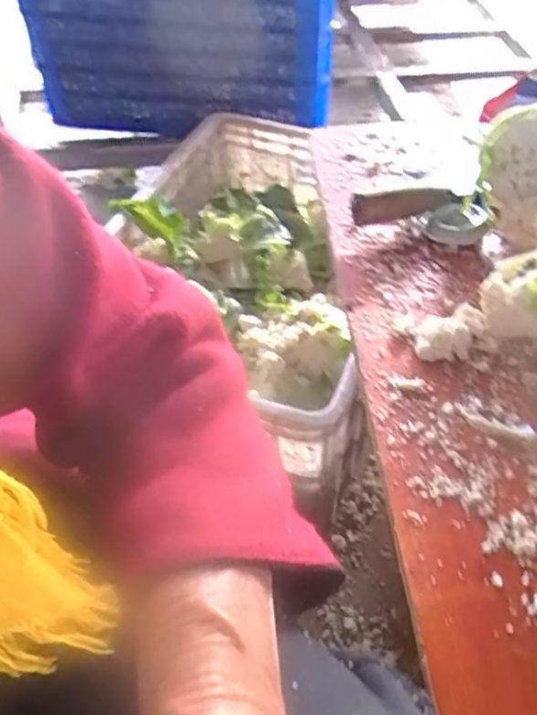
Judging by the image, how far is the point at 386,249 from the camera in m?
0.565

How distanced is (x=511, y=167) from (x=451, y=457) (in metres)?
0.285

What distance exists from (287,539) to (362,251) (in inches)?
14.10

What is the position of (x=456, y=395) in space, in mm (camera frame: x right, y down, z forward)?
(137, 28, 434)

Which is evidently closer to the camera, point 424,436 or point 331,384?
point 424,436

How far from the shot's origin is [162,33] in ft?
3.702

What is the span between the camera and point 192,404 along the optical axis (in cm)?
28.7

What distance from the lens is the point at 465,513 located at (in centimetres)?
36.3

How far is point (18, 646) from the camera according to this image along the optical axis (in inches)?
6.75

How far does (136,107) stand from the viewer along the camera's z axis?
3.877ft

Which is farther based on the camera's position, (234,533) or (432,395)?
(432,395)

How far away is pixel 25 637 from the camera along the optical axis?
173 mm

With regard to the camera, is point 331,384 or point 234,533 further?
point 331,384

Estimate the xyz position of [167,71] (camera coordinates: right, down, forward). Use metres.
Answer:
(-0.161, -0.460, 1.153)

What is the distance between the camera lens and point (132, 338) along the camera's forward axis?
0.298 m

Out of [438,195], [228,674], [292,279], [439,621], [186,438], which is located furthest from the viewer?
[292,279]

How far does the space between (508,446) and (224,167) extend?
72.9 cm

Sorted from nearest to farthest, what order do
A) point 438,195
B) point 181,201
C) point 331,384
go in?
point 438,195, point 331,384, point 181,201

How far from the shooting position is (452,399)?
429mm

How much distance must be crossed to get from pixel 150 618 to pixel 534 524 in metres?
0.250

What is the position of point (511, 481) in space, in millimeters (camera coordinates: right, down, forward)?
(159, 80, 378)

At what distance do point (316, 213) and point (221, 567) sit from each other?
2.644ft

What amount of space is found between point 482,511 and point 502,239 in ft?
0.958
